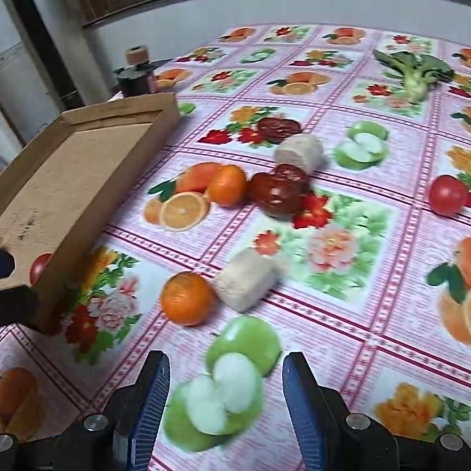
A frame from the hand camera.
check: width of the small orange @ (186,299) < 7 centimeters? (Y/N) Y.
What's the z-distance of the cardboard box @ (59,193) from the camera? In centimeters, please. 33.4 centimeters.
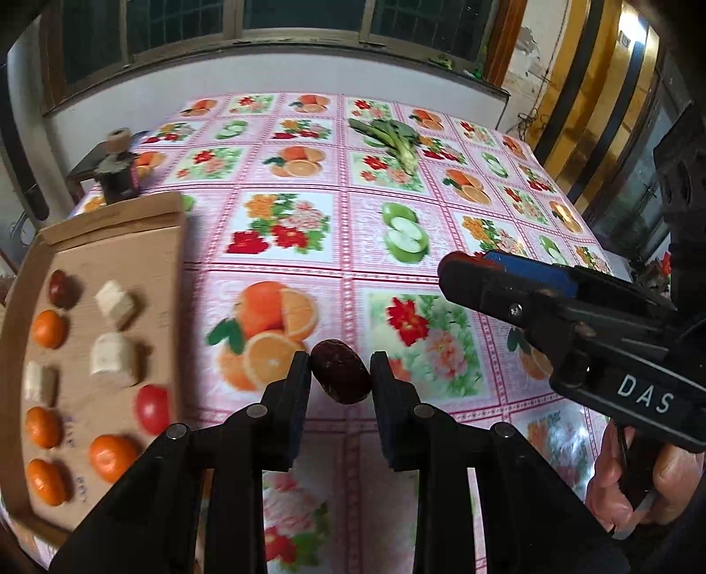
check: width of the dark wrinkled date @ (339,369) < 4 centimeters? (Y/N) Y.
What's the z-distance of the shallow cardboard tray @ (126,242) from the camera? In centimeters, please. 21.2 centimeters.
